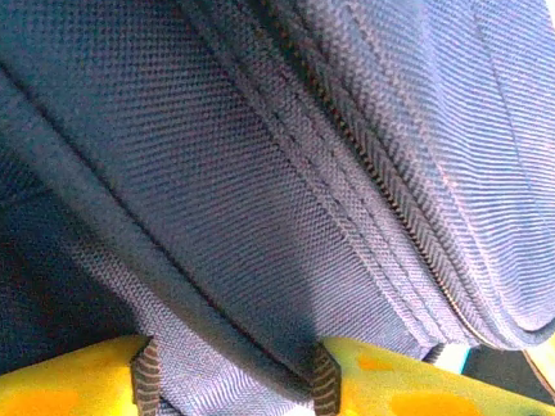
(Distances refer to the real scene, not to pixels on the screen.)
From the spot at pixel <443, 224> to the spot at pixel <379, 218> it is 0.4 inches.
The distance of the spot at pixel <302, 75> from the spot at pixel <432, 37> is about 0.8 inches.
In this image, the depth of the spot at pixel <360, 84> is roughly 2.7 inches.
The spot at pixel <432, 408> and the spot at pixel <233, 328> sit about 1.3 inches from each other.
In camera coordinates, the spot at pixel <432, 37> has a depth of 3.0 inches.
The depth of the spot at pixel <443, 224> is 3.4 inches.
